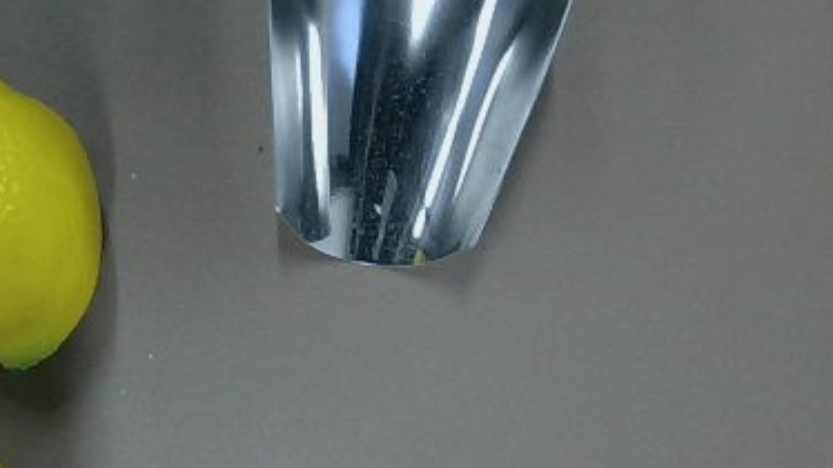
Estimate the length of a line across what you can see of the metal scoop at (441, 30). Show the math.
True size ≈ 9.6 cm
Endpoints: (270, 30), (564, 30)
Size in pixels = 564 − 270 = 294 px
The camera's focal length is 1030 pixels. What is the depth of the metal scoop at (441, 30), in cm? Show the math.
Depth = focal length × true size ÷ size in pixels = 1030 × 9.6 ÷ 294 = 33.6 cm
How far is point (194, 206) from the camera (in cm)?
36.6
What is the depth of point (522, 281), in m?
0.371
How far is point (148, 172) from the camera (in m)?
0.364
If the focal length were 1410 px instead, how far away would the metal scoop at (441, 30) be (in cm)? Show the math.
Depth = focal length × true size ÷ size in pixels = 1410 × 9.6 ÷ 294 = 46.0 cm
